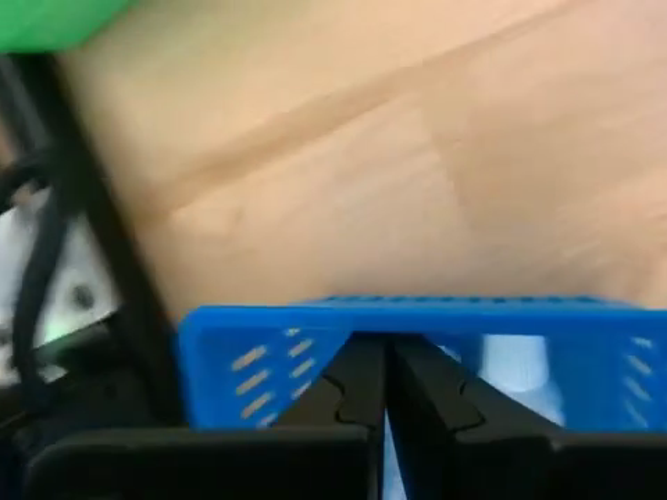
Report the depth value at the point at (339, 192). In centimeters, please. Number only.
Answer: 15.3
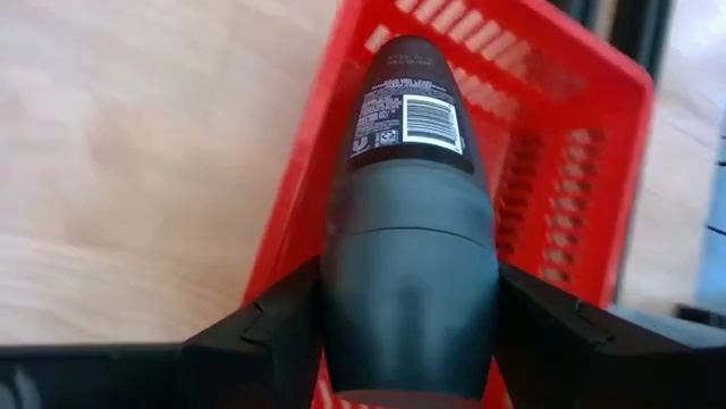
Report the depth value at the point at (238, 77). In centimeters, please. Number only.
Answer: 13.5
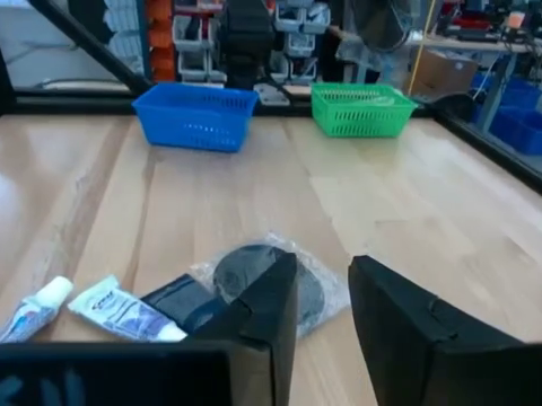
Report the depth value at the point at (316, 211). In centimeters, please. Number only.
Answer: 39.8
